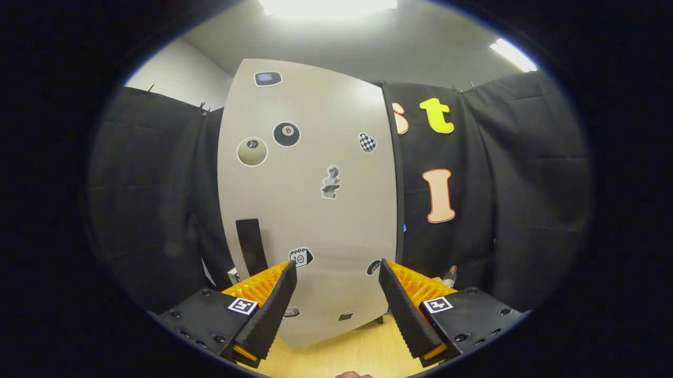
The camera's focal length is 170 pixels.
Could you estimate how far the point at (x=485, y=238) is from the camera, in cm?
Depth: 69.9 cm.
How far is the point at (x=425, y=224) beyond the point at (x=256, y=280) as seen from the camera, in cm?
Roughly 64.8 cm farther from the camera.
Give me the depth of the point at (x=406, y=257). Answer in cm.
75.5 cm.
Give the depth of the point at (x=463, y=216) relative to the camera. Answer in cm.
It's 73.3 cm away.
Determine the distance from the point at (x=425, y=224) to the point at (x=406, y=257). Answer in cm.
They're about 20.8 cm apart.
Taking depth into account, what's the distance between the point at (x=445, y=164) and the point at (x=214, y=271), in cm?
Looks like 148.7 cm.
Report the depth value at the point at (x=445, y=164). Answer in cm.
74.3 cm, roughly.
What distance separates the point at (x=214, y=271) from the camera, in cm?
That's 74.7 cm.
